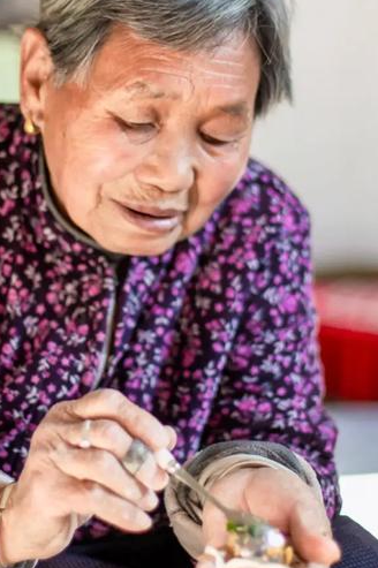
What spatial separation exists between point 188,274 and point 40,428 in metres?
0.55

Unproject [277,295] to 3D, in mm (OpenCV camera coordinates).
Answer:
(102, 13, 1812)

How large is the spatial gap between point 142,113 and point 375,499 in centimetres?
240

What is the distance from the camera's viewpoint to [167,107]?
1.52 metres

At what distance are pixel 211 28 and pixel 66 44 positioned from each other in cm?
15

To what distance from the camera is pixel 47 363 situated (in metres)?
1.71

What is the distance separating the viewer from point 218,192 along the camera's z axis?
1.57 m

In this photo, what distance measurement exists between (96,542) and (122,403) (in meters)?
0.58

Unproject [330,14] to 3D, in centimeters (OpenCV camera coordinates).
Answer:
(53, -102, 585)

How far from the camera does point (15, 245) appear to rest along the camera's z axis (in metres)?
1.72

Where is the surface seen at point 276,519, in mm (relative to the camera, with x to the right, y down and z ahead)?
(79, 213, 1431)

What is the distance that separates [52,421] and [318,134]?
4.80m

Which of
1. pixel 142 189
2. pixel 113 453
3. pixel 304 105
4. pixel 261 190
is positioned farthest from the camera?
pixel 304 105

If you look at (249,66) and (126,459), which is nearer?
(126,459)

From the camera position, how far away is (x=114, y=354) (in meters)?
1.76

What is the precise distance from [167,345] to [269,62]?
361 mm

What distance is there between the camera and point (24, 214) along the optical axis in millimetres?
1721

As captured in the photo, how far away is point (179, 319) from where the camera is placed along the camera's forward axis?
1799 mm

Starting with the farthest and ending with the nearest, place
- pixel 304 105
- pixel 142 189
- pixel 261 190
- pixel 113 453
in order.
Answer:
pixel 304 105
pixel 261 190
pixel 142 189
pixel 113 453

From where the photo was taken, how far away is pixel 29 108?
1.65 metres

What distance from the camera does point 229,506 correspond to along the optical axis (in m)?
1.47

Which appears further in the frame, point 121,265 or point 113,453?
point 121,265

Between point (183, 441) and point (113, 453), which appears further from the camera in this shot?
point (183, 441)
